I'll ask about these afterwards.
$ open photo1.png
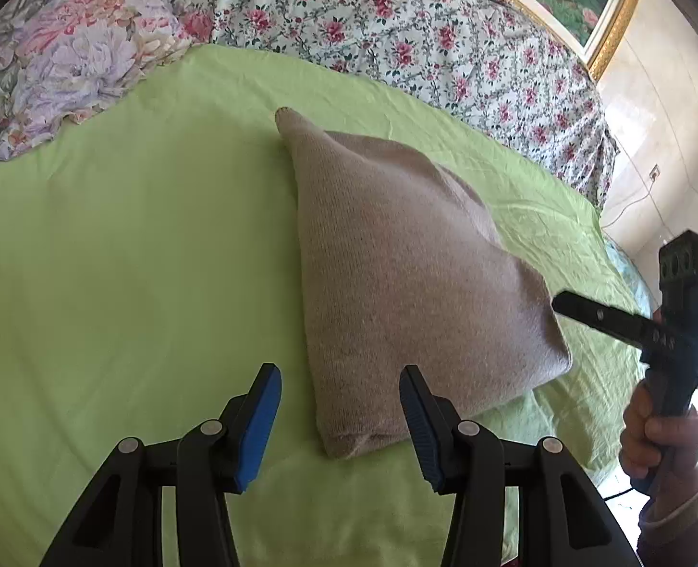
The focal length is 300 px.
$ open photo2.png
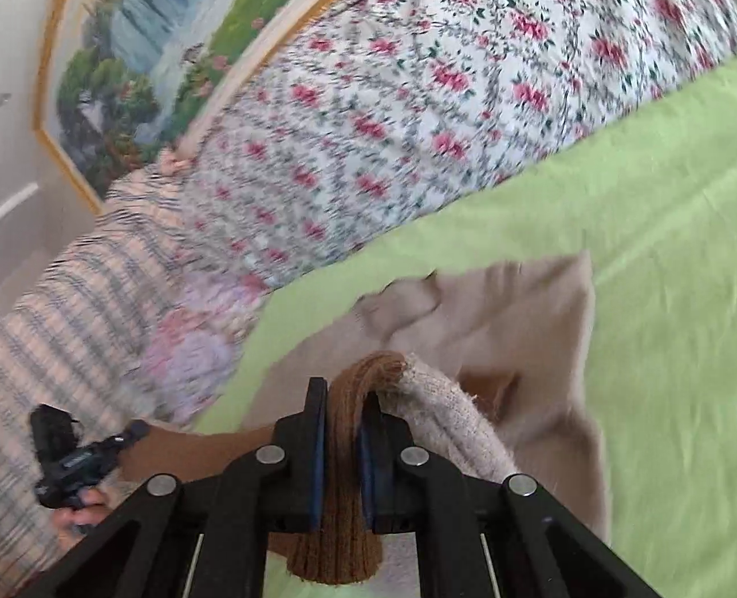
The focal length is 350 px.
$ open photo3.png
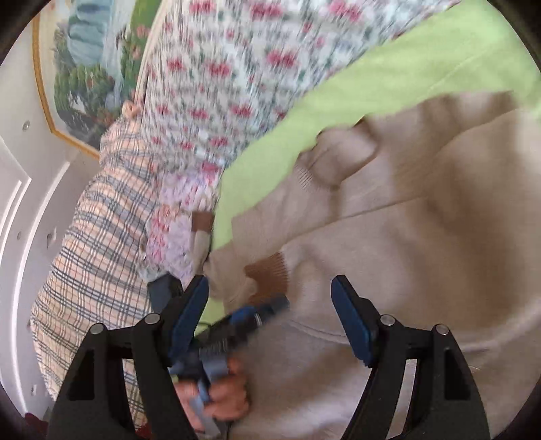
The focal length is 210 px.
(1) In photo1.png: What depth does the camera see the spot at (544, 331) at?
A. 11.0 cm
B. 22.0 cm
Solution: B. 22.0 cm
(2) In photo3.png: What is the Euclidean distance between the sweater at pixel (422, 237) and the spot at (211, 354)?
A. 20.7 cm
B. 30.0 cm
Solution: A. 20.7 cm
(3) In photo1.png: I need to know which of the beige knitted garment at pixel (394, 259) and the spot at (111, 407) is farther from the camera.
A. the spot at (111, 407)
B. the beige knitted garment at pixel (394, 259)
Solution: B. the beige knitted garment at pixel (394, 259)
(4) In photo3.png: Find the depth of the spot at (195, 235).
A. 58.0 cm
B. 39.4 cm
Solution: A. 58.0 cm
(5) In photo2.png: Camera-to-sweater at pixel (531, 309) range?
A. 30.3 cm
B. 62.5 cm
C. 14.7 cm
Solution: A. 30.3 cm
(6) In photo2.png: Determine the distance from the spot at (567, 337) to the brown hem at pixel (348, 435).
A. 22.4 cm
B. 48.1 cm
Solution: A. 22.4 cm
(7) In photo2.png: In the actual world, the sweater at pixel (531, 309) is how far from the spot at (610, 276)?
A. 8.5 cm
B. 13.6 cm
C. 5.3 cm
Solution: A. 8.5 cm
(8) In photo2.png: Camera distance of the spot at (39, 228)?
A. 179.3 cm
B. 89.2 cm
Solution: A. 179.3 cm
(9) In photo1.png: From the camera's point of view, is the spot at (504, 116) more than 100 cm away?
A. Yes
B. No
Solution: B. No
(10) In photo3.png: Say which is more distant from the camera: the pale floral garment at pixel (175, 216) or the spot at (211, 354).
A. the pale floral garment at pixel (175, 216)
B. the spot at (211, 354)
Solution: A. the pale floral garment at pixel (175, 216)
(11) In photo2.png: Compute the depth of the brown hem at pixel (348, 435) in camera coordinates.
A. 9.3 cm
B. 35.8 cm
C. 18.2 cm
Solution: A. 9.3 cm
